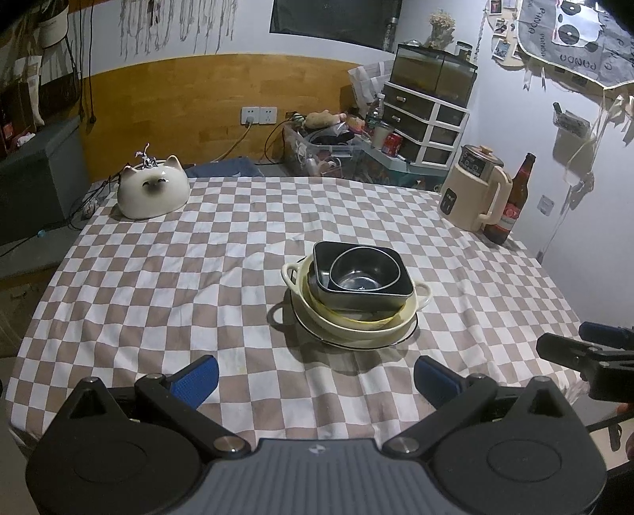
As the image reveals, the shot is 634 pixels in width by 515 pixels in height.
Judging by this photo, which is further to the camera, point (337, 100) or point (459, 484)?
point (337, 100)

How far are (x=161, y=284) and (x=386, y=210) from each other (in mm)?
547

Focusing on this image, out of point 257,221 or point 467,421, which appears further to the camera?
point 257,221

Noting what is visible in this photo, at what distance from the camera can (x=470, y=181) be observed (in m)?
0.631

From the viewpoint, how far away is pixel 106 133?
93.9cm

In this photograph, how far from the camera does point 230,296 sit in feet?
1.471

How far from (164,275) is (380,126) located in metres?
0.976

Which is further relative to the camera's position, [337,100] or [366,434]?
[337,100]

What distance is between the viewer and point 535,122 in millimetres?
651

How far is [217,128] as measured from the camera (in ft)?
3.791

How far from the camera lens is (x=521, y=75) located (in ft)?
2.029

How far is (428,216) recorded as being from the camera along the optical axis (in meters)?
0.731

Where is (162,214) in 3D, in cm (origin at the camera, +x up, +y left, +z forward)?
(16.7, 34.0, 58.0)

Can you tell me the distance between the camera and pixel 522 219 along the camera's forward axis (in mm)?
816

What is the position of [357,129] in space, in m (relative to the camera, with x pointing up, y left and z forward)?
(0.725, -0.191, 1.194)

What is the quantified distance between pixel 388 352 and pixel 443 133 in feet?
3.149

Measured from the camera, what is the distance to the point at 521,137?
2.385 feet

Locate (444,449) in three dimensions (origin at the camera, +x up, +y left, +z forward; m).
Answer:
(-0.036, -0.029, 0.054)

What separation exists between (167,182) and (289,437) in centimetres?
54.6

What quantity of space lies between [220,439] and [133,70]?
4.653 ft

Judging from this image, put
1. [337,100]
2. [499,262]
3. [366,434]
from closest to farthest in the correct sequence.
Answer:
[366,434] → [499,262] → [337,100]

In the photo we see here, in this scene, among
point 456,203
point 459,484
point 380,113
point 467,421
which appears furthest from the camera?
point 380,113

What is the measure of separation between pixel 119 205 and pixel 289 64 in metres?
1.015
